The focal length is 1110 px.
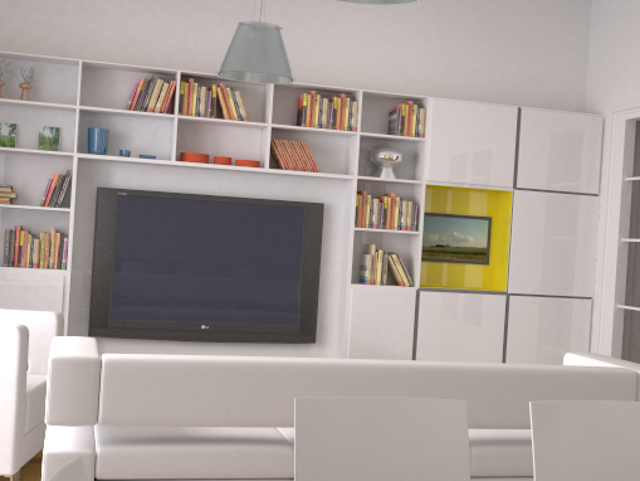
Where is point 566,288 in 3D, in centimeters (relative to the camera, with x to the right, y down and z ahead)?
(197, 39, 876)

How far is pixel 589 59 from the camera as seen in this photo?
917 centimetres

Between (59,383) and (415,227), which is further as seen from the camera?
(415,227)

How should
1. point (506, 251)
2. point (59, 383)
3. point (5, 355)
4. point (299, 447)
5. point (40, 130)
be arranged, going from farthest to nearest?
1. point (506, 251)
2. point (40, 130)
3. point (5, 355)
4. point (59, 383)
5. point (299, 447)

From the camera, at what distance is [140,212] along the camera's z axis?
27.2 feet

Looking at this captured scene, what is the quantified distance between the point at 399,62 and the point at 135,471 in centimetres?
525

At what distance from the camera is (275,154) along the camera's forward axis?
8.36 m

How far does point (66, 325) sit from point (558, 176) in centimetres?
388

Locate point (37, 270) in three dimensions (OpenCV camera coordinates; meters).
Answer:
(-1.93, 0.21, 7.95)

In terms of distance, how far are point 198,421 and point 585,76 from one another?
5.90 m

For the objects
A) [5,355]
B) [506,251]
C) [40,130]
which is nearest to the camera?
[5,355]

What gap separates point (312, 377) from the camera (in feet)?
14.6

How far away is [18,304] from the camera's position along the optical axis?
7.92 metres

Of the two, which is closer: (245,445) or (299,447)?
(299,447)

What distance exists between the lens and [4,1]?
8.24 meters

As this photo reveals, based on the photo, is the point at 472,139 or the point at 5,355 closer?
the point at 5,355

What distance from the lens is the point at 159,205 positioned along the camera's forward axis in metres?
8.31

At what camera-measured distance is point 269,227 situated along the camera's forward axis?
8.48 m

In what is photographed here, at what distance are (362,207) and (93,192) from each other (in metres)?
1.96

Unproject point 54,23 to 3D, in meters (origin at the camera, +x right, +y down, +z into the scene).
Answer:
(-1.89, -1.56, 8.31)

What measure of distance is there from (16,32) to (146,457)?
15.7ft

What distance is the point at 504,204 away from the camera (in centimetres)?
882

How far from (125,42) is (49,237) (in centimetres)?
155
